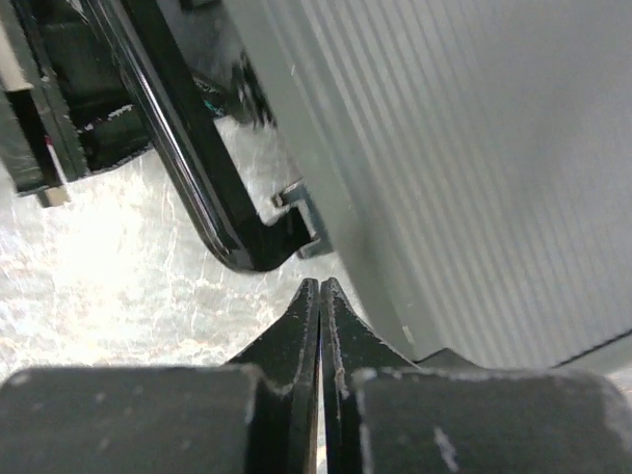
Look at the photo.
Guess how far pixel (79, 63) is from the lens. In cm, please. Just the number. 17.2
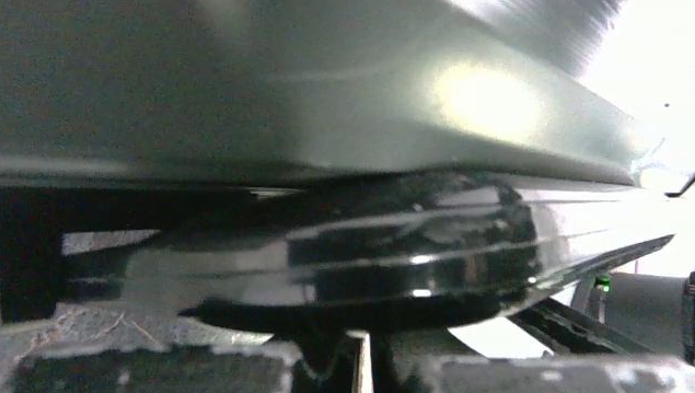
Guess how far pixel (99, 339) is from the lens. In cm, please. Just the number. 11.0
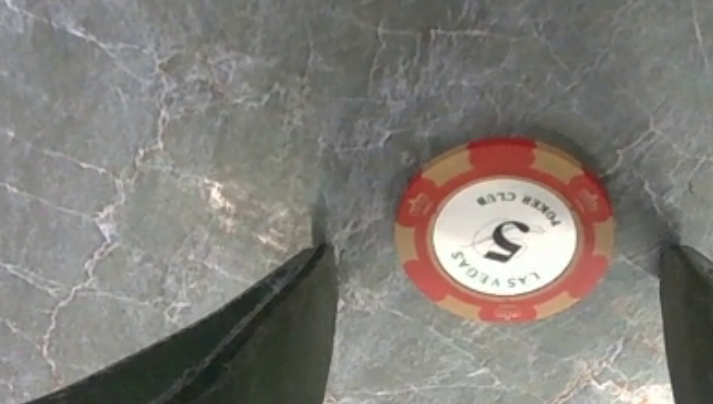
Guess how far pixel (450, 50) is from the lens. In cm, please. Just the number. 12.7
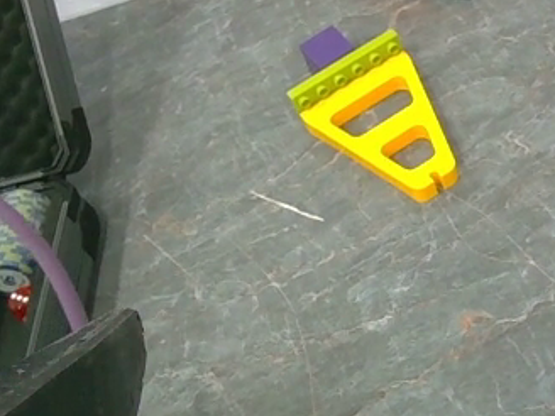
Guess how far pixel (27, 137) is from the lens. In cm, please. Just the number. 58.7
